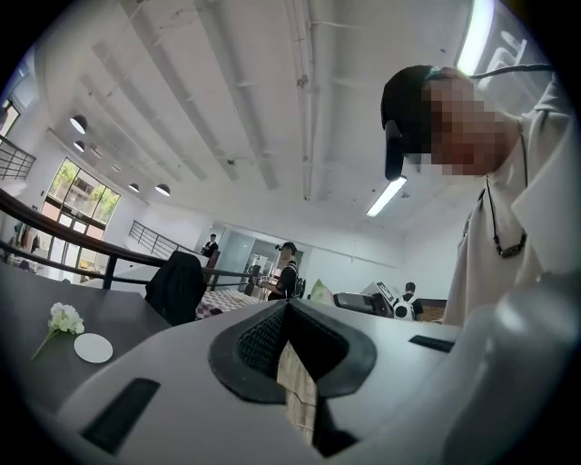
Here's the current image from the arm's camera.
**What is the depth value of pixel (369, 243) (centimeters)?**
339.8 centimeters

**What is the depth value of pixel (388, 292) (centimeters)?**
24.5 centimeters

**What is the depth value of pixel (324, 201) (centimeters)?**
374.3 centimeters

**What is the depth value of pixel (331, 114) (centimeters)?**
159.7 centimeters

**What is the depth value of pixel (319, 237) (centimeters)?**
363.3 centimeters

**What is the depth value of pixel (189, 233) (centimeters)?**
405.4 centimeters

